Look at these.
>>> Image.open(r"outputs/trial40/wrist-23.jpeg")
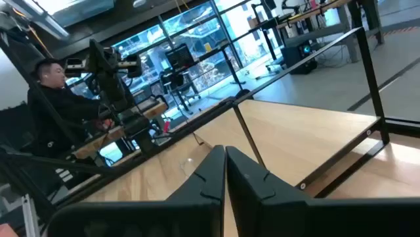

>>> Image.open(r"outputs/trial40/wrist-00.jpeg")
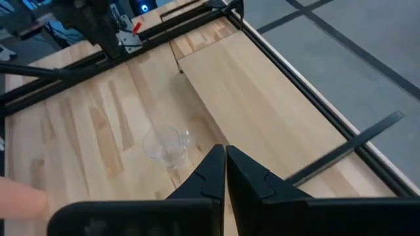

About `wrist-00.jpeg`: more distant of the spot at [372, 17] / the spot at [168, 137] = spot at [372, 17]
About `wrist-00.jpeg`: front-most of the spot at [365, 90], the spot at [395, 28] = spot at [365, 90]
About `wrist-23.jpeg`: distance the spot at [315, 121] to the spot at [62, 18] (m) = 4.6
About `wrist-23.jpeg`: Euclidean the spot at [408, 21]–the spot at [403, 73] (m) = 2.0
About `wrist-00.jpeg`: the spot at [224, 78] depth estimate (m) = 0.5
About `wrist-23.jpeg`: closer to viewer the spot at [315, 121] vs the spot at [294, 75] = spot at [315, 121]
